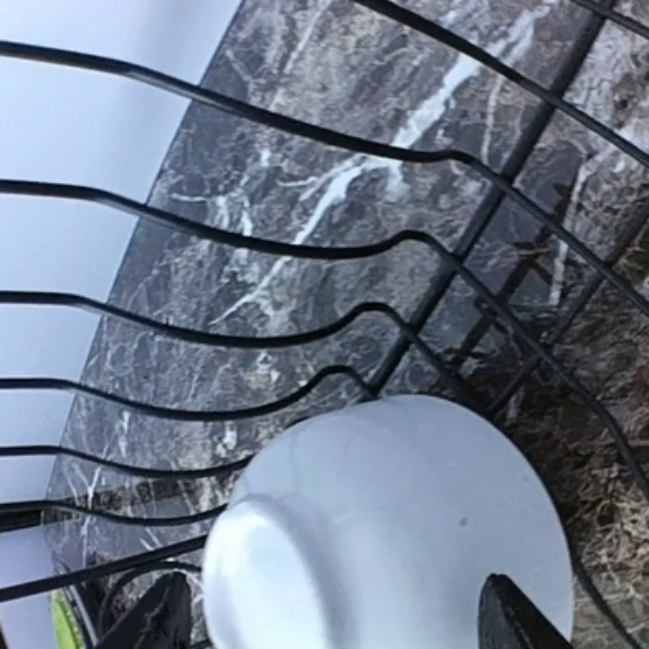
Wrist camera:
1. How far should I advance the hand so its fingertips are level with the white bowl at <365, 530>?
0.8 inches
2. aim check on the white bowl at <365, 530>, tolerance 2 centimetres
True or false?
true
